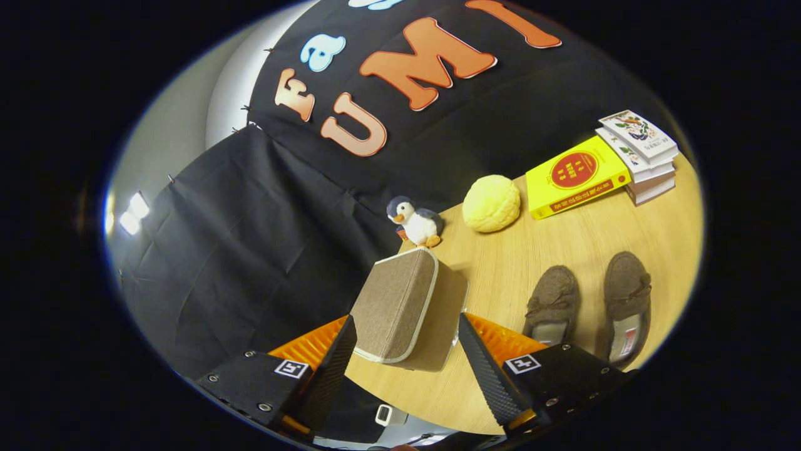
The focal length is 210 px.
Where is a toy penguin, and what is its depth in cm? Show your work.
Location: (416, 222)
Edges: (386, 208), (440, 236)
Apparent size = sqrt((440 - 386)^2 + (236 - 208)^2) = 61 px
Physical size: about 20.7 cm
Distance = focal length * physical size / apparent size = 210 * 20.7 / 61 = 71.3 cm
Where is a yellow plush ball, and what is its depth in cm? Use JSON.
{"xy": [491, 203], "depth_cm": 44.6}
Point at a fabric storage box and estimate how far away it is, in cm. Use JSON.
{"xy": [400, 307], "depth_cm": 30.9}
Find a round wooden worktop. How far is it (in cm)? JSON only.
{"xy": [551, 250], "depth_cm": 34.4}
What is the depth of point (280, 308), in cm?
74.5
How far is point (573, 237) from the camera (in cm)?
31.4
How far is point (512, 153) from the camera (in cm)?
54.9
